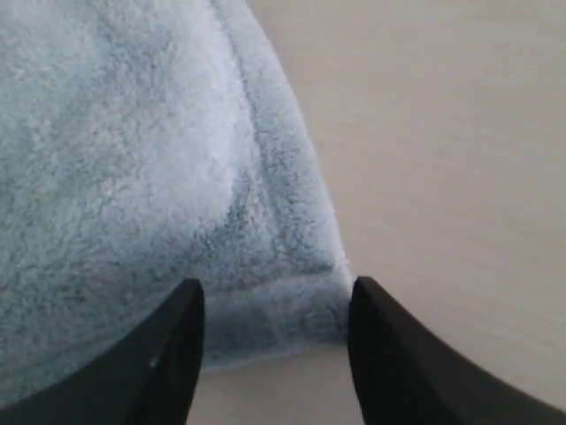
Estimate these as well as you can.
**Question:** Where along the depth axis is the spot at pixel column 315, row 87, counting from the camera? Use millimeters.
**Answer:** 146

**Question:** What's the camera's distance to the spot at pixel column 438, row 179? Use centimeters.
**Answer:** 12.7

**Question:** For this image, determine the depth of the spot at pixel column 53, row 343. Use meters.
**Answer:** 0.119

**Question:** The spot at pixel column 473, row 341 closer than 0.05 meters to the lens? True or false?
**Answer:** false

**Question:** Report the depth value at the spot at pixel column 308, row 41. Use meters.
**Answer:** 0.152

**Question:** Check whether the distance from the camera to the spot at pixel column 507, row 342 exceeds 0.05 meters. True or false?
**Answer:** true

